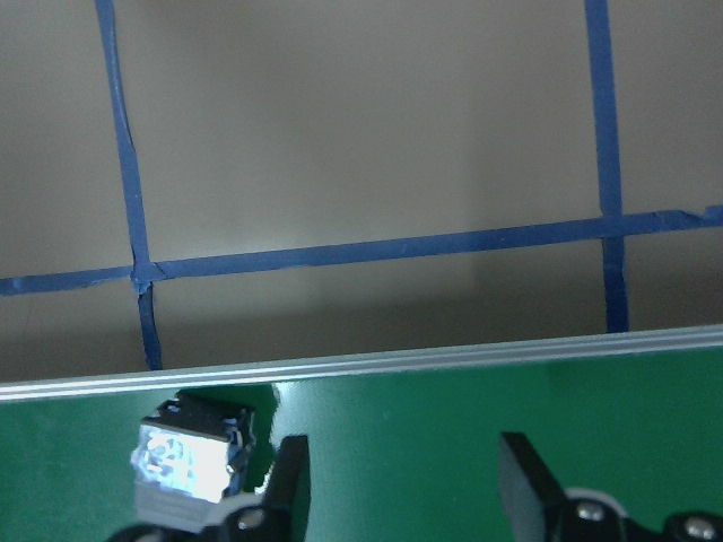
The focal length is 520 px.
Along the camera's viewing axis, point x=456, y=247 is 26.1 centimeters out.
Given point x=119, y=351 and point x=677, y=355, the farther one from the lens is point x=119, y=351.
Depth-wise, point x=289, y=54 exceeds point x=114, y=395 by 4.3 centimeters.
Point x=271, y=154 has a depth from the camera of 26.9 centimeters.
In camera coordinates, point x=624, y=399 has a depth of 19.0 centimeters.
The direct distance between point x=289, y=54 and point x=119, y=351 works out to 18.7 centimeters.
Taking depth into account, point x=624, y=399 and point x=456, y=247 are 10.4 centimeters apart.
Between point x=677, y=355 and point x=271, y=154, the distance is 20.1 centimeters.
